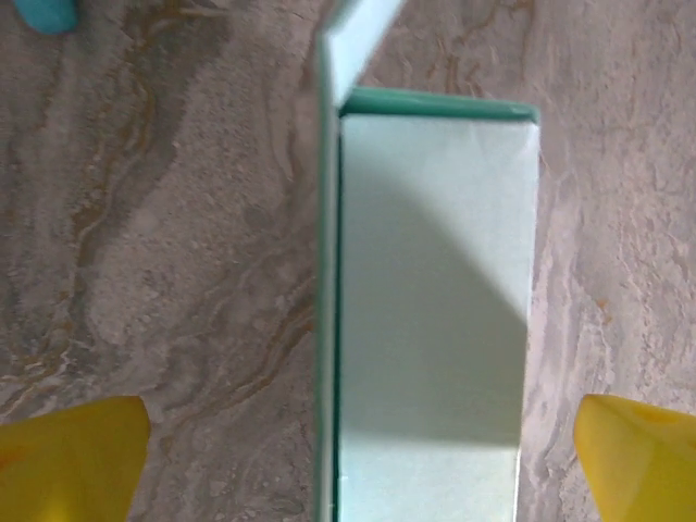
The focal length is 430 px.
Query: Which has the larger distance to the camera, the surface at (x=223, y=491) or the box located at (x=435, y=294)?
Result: The surface at (x=223, y=491)
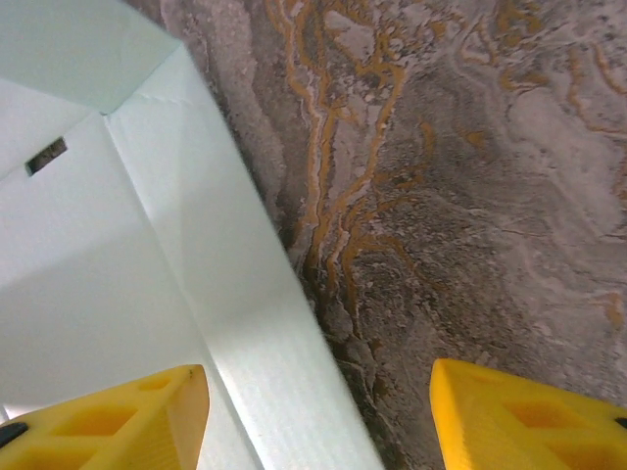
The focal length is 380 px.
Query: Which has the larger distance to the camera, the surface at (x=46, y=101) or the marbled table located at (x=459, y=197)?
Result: The surface at (x=46, y=101)
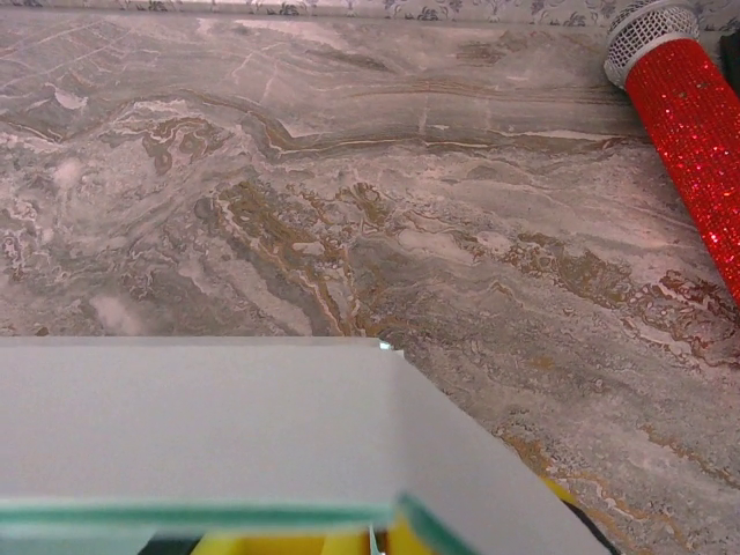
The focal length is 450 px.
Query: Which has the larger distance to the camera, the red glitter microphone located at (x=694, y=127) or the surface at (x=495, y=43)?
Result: The surface at (x=495, y=43)
